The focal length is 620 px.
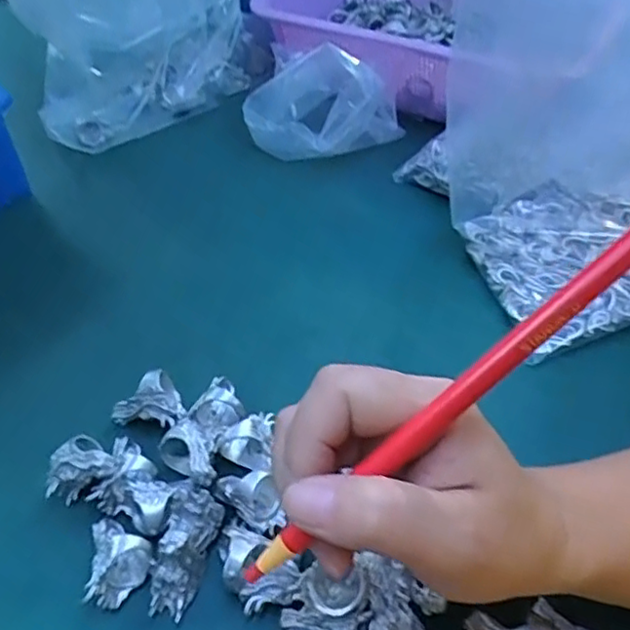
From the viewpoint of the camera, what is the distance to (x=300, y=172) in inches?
20.17

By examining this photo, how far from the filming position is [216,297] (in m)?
0.41

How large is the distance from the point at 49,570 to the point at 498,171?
0.38m

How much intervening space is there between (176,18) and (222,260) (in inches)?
10.65

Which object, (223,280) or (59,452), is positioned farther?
(223,280)

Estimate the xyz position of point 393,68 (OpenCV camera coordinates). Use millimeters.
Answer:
(65, -205, 516)

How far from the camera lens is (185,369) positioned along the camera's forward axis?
37.4 centimetres

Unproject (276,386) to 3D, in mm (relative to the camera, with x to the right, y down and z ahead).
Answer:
(-23, 43, 371)

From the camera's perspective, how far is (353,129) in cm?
51.2

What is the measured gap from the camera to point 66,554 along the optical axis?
0.30 meters

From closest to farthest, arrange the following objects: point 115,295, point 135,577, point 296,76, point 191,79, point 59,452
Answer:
point 135,577 < point 59,452 < point 115,295 < point 296,76 < point 191,79

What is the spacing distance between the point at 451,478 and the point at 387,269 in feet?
0.83

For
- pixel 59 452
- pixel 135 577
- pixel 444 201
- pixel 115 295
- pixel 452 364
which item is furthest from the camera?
pixel 444 201

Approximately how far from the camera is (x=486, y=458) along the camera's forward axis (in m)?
0.20

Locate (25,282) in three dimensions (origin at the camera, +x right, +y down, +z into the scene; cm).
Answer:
(-21.0, -2.4, 45.0)

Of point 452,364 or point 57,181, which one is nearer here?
point 452,364

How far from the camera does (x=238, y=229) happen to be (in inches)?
17.88

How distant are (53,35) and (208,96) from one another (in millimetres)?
144

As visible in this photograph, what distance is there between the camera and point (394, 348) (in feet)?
1.29

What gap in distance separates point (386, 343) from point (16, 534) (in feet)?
0.76

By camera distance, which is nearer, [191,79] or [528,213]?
[528,213]

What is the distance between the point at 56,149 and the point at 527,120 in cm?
40.2

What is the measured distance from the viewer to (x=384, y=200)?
19.35 inches
